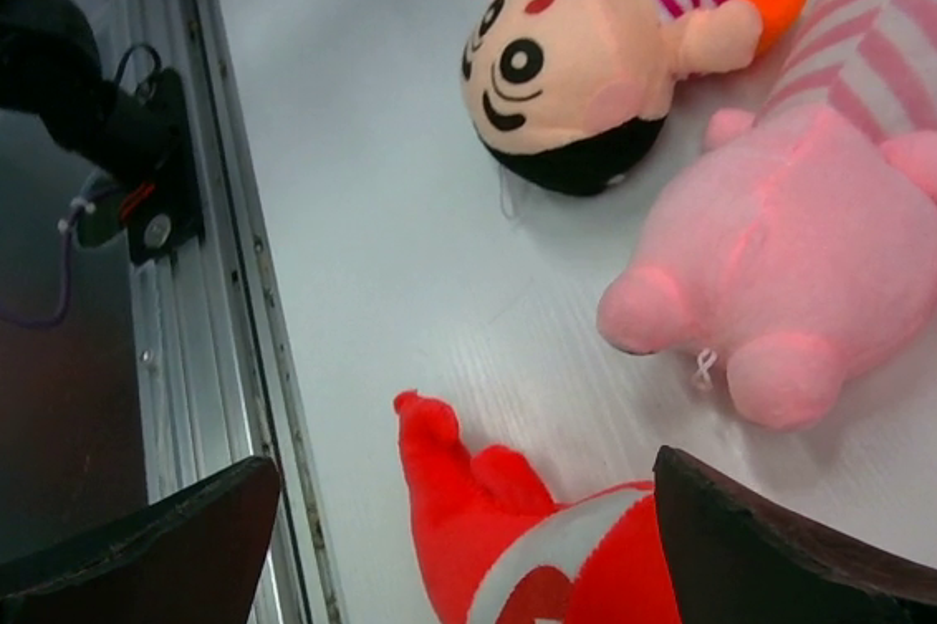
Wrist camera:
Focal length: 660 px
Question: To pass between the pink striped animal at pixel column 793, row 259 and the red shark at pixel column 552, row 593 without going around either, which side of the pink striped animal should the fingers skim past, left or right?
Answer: left

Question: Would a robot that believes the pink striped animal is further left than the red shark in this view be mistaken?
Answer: yes

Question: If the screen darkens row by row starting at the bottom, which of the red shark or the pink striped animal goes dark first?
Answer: the red shark

